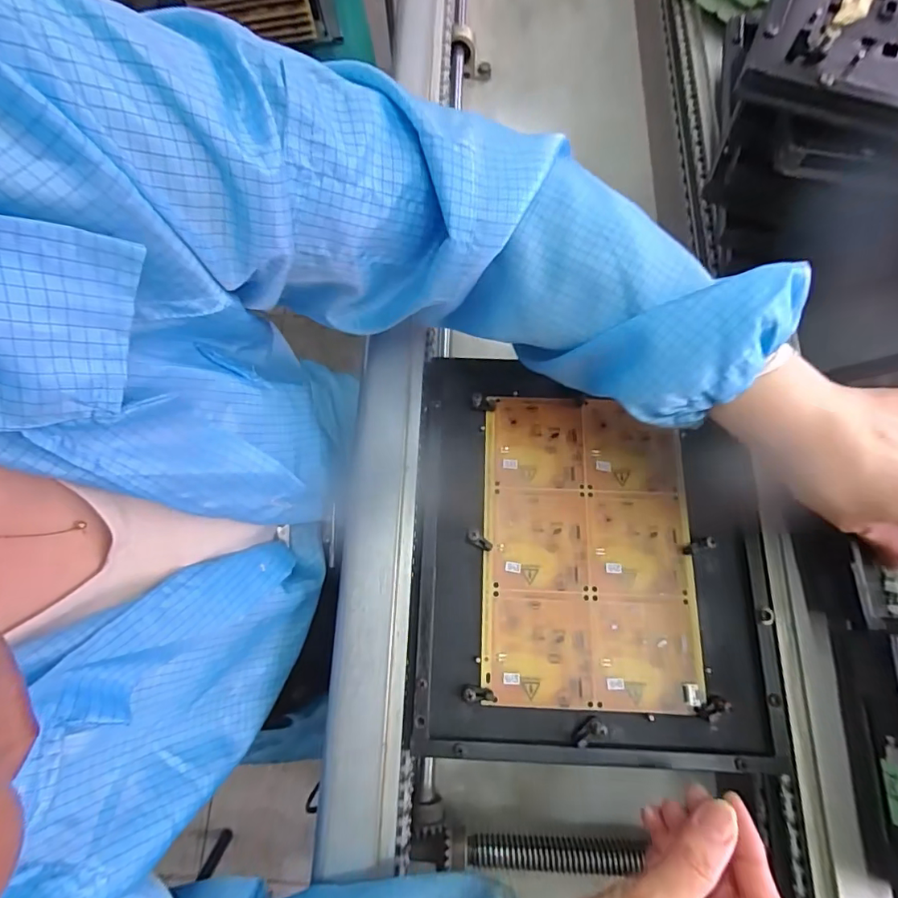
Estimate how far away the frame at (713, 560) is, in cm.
33.2
